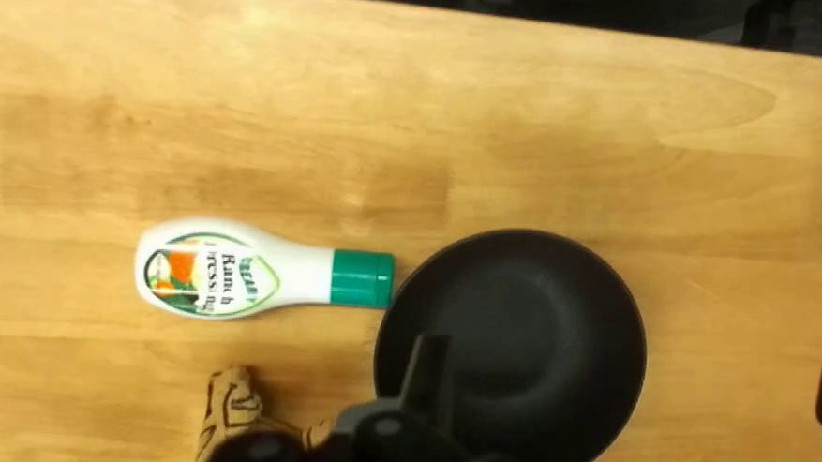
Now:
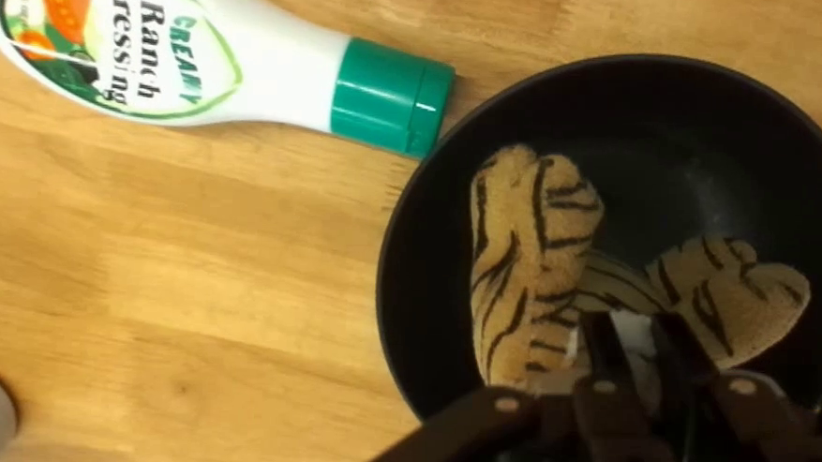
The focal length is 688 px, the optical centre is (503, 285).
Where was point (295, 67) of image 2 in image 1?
[308, 272]
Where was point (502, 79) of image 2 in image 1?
[421, 255]
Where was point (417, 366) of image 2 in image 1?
hidden
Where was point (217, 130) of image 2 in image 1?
[257, 316]
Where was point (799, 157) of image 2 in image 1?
[585, 264]
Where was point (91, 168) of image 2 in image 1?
[179, 355]
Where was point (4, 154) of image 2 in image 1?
[123, 357]
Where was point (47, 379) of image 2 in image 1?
out of view
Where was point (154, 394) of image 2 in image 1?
out of view
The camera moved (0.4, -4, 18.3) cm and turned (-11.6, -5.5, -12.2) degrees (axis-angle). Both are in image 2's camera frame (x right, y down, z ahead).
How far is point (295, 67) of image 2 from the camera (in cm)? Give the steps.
Same point in image 1: (308, 272)
Lens distortion: small
Without the rotation = (308, 272) rotated by (11.6, 5.5, 12.2) degrees = (395, 98)
Shift in x = 395 - 295 = 100 px
Pixels from centre = 395 - 503 = -108 px
Depth = (focal length × move right - pixels from centre × move ahead) / shift = (688 × 0.4 - (-108) × 18.3) / 100 = (275.2 - (-1976.4)) / 100 = 2251.6 / 100 = 22.5 cm
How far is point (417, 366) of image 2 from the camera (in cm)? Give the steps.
Same point in image 1: hidden, so can't triangulate
Depth ≈ 25.6 cm
